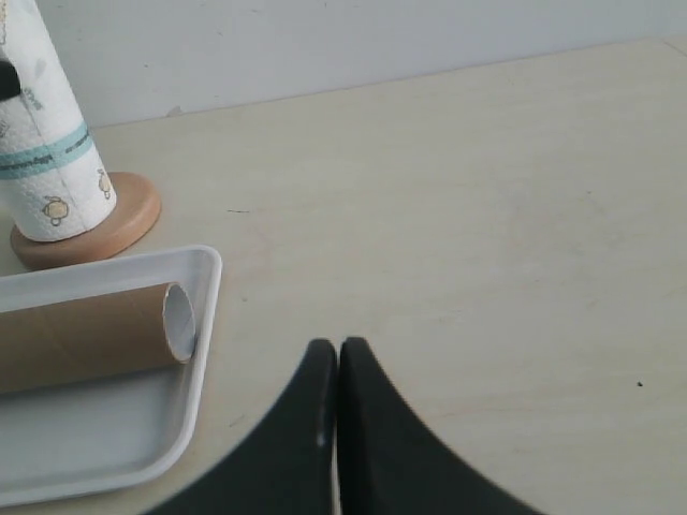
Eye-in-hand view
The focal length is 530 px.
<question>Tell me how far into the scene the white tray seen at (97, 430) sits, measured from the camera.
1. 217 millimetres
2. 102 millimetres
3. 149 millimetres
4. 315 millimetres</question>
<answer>4</answer>
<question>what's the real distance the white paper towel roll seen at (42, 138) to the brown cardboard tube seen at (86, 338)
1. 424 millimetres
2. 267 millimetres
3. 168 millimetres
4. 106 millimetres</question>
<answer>3</answer>
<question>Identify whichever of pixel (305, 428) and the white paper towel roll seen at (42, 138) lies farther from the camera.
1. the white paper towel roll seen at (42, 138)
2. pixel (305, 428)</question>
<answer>1</answer>
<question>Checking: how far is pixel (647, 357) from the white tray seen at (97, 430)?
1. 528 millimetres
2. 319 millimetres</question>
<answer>2</answer>
